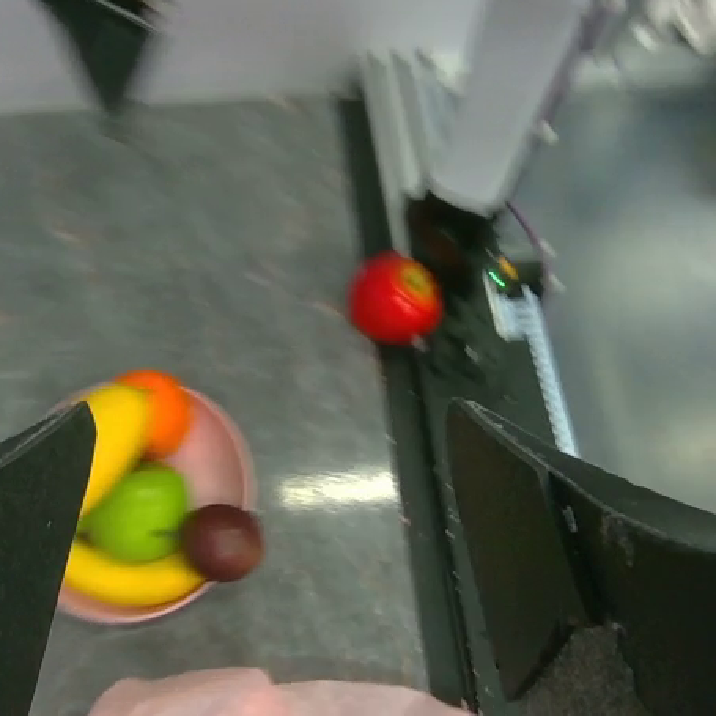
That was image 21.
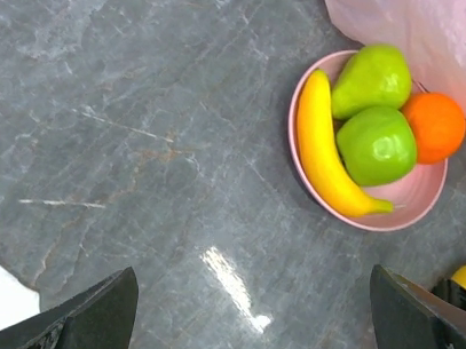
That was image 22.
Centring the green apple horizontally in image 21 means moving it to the right.
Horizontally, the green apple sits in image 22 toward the right.
